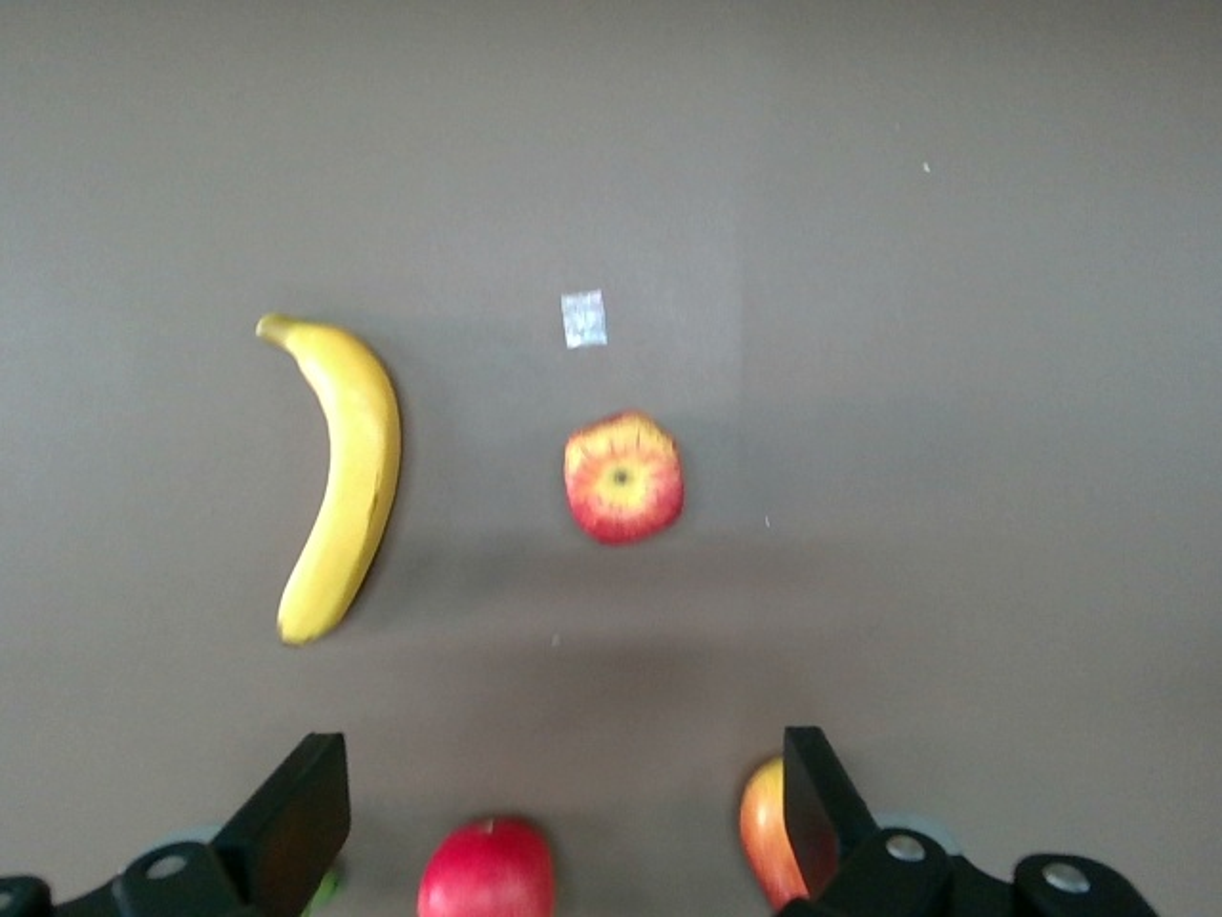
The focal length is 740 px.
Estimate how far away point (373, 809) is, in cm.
45.8
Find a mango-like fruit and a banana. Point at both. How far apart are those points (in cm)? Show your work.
Mango-like fruit: at (768, 854), depth ≈ 40.8 cm
Banana: at (342, 480), depth ≈ 41.0 cm
Difference in the image plane ≈ 31.5 cm
Depth difference = 41.0 − 40.8 = 0.2 cm
Total distance = √(difference in the image plane² + depth difference²) = √(31.5² + 0.2²) = 31.5 cm
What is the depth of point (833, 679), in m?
0.45
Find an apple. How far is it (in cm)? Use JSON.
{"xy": [621, 480], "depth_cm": 42.0}
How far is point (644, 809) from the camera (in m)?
0.46
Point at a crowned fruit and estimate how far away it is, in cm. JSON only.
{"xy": [491, 870], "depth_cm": 40.6}
